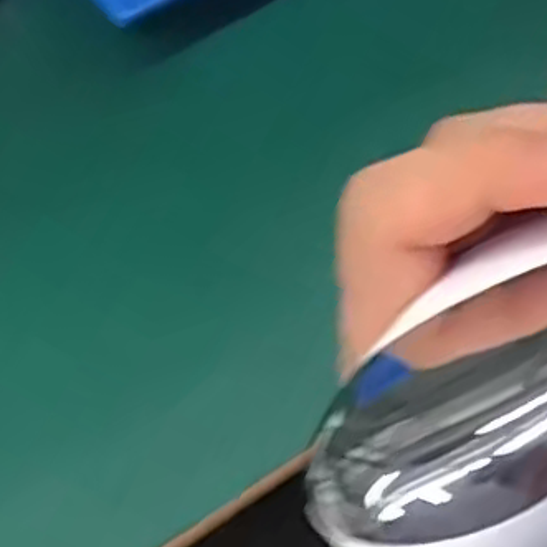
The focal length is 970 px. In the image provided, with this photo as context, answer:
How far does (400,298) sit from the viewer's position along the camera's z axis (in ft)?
0.621

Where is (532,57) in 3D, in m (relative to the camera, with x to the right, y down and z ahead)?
(0.130, -0.108, 0.481)

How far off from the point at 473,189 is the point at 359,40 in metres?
0.332

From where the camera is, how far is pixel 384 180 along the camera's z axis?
0.187 m

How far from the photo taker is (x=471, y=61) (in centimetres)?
49.2

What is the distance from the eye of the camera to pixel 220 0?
0.488 metres

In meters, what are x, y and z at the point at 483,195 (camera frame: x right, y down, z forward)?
(0.040, -0.015, 0.182)

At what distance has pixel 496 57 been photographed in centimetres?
48.7

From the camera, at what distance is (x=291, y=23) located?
1.625ft

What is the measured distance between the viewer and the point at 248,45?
50.4 cm

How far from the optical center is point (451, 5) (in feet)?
1.575

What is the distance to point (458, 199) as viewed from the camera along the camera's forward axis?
18.2 cm

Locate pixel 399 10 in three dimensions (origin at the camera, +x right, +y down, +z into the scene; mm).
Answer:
(63, -129, 485)

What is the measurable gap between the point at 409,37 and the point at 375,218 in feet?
1.085

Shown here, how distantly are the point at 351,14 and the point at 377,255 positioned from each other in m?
0.328
